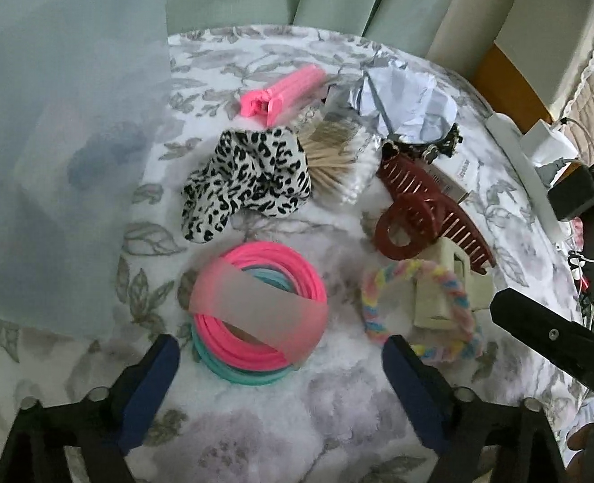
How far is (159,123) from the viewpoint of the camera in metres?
0.216

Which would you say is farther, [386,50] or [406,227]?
[386,50]

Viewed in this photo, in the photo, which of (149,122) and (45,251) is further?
(149,122)

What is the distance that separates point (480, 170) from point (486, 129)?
0.388 feet

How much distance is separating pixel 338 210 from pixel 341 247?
0.094ft

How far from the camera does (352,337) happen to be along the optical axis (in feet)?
0.490

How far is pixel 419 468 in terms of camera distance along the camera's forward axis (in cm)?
11.1

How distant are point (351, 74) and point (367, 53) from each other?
0.337 feet

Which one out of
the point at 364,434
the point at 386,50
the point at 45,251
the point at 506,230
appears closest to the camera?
the point at 45,251

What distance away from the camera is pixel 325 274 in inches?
6.52

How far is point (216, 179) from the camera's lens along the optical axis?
131mm

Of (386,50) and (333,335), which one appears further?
(386,50)

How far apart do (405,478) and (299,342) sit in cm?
11.4

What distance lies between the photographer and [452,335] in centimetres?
13.6

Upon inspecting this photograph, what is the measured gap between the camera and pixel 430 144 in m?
0.188

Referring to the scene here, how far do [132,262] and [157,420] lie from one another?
9.9cm

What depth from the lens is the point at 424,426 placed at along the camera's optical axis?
66 millimetres

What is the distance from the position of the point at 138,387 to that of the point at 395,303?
14.7 cm

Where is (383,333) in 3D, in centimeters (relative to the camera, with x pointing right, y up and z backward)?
(5.2, -5.3, -14.9)

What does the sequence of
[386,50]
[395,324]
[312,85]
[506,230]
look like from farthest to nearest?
[386,50] → [312,85] → [506,230] → [395,324]

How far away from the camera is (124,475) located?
3.5 centimetres

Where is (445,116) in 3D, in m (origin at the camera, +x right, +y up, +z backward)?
(0.120, 0.101, -0.181)

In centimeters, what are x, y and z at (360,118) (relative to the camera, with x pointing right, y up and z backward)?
(4.8, 9.1, -18.6)
